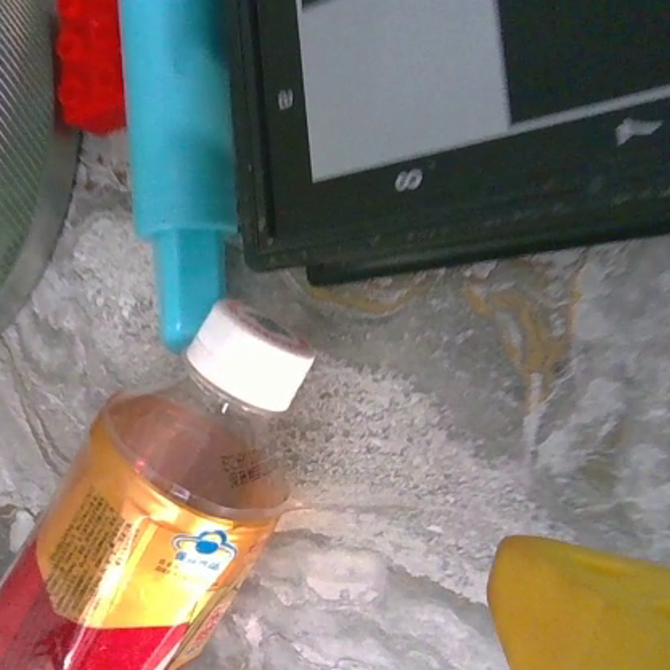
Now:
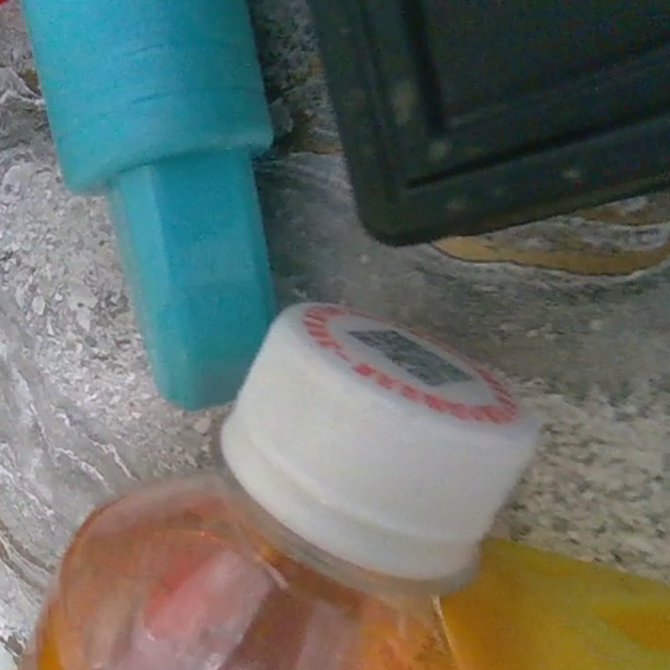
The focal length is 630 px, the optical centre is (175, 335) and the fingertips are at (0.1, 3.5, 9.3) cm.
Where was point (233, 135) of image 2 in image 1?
[215, 225]
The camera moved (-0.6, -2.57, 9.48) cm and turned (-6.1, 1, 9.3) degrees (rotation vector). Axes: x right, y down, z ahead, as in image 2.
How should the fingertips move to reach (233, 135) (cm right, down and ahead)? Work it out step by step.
Same point in image 1: (215, 225)
Lens distortion: small
With the camera's turn undone = (215, 225) rotated by (6.1, -1, -9.3) degrees = (181, 150)
Disparity in x = 181 - 233 = -52 px
Pixels from centre = 181 - 175 = 6 px
Depth = (focal length · move right - pixels from centre · move ahead) / disparity = (630 · (-0.6) - 6 · 9.48) / (-52) = (-378 - 56.88) / (-52) = -434.88 / (-52) = 8.4 cm
Right of the camera = (x - centre x) · depth / focal length = (233 - 175) · 8.4 / 630 = 0.8 cm
Down from the camera = (y - centre y) · depth / focal length = (135 - 335) · 8.4 / 630 = -2.7 cm
From the fingertips = (right, down, depth) - fingertips = (0.8, -2.7, 8.4) - (0.1, 3.5, 9.3) = (0.7, -6.2, -0.9) cm
Between the fingers? no
